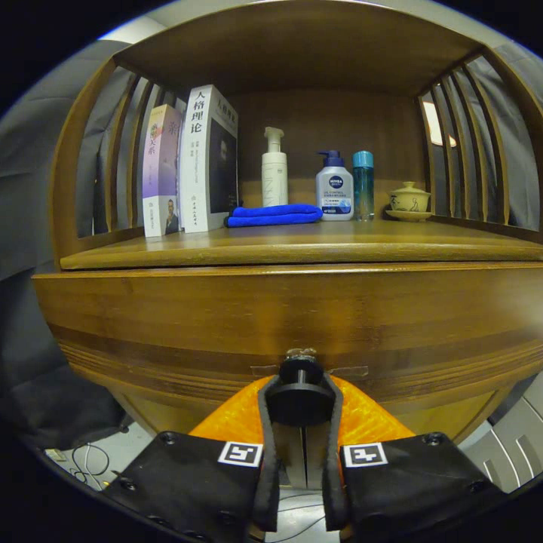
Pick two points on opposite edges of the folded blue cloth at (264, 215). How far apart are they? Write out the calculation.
Real span ≈ 13.3 cm
Endpoints: (229, 217), (322, 212)
Span in the image = √((322 − 229)² + (217 − 212)²) = 93 px
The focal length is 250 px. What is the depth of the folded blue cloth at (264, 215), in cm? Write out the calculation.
Distance = focal length × real span ÷ span in the image = 250 × 13.3 ÷ 93 = 35.8 cm
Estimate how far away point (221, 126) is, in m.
0.30
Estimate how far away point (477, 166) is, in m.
0.27
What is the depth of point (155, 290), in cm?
15.1
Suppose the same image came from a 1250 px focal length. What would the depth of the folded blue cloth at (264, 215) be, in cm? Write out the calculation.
Distance = focal length × real span ÷ span in the image = 1250 × 13.3 ÷ 93 = 178.8 cm
